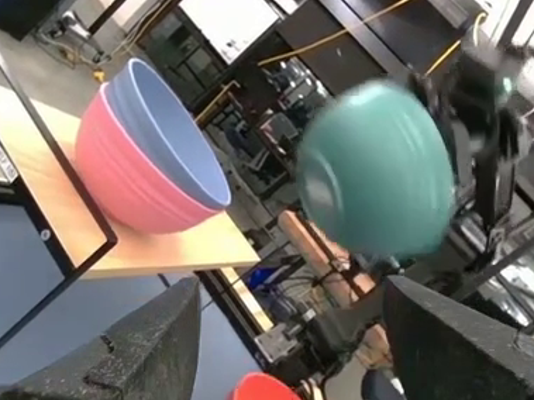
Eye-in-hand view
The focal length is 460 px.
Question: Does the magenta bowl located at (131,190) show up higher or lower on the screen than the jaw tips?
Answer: Higher

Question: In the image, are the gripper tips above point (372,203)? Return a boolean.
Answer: False

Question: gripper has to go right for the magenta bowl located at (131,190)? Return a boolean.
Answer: False

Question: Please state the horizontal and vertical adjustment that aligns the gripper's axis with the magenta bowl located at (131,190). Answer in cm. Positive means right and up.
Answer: [-10.1, -4.3]

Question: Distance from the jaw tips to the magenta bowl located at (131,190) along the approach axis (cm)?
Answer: 23.5

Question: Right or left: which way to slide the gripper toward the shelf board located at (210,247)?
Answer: left

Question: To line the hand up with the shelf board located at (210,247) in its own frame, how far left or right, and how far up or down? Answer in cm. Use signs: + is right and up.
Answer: [-5.9, -15.8]

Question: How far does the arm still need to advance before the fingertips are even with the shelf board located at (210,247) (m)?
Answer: 0.393

